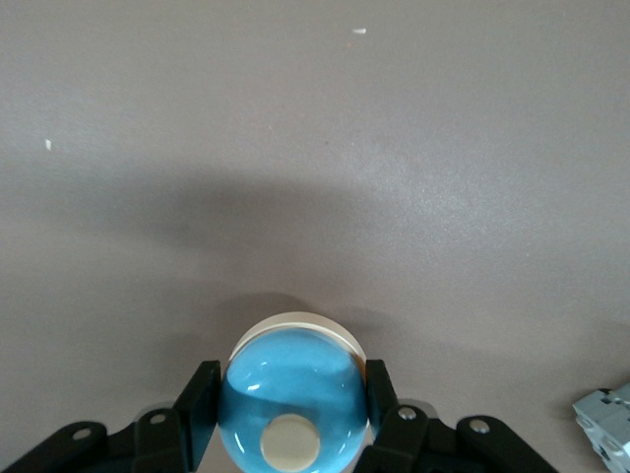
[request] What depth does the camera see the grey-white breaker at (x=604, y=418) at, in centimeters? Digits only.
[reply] 18.0
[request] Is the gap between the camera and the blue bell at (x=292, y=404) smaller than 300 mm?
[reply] Yes
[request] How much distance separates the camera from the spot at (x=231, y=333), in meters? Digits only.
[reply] 0.199
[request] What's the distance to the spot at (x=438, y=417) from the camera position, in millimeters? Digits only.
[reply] 199
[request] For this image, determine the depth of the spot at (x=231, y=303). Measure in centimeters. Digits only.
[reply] 19.7
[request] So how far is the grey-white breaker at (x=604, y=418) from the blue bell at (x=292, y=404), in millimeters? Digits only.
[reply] 157
